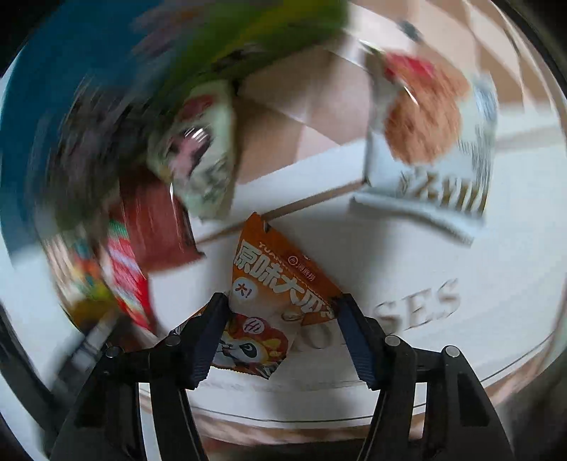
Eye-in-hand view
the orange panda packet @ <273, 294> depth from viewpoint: 12 cm
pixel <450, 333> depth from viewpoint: 12 cm
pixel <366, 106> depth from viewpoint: 10 cm
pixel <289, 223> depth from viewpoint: 13 cm
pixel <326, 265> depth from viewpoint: 13 cm
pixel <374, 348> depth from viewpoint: 7 cm
